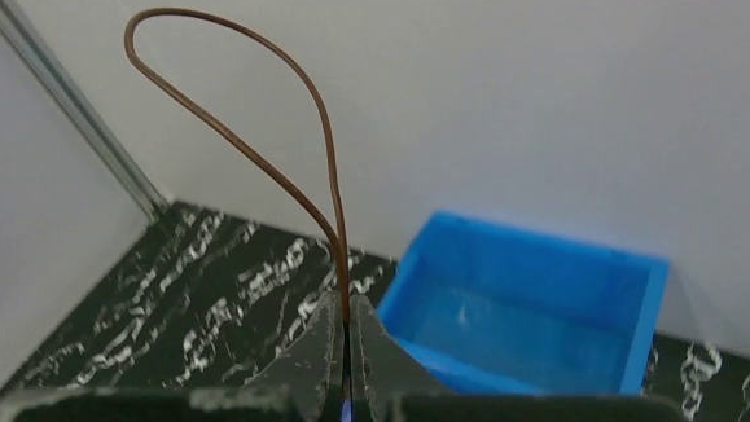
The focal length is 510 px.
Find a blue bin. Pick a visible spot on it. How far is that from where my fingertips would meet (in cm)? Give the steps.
Where the fingertips would meet: pixel (346, 306), depth ≈ 14.9 cm
Blue bin: pixel (507, 311), depth ≈ 52.6 cm
Forward = object depth - fingertip depth = 52.6 - 14.9 = 37.7 cm
Right of the fingertips ≈ 16.2 cm
Down from the fingertips ≈ 5.5 cm
Distance = sqrt(forward^2 + right^2 + down^2) = sqrt(37.7^2 + 16.2^2 + 5.5^2) = 41.4 cm
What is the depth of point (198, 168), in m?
0.694
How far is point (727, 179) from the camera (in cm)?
32.8
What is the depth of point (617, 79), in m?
0.314
